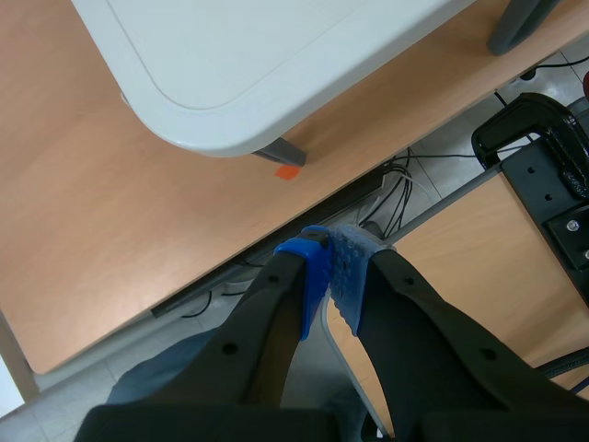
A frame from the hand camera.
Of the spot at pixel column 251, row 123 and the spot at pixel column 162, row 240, the spot at pixel column 251, row 123 is higher.
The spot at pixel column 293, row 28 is 22 cm above the work surface.
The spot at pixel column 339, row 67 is 22 cm above the work surface.
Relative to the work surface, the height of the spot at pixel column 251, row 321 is 33 cm.
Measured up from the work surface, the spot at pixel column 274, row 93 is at 22 cm.
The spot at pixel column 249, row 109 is 22 cm above the work surface.
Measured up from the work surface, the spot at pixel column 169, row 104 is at 22 cm.
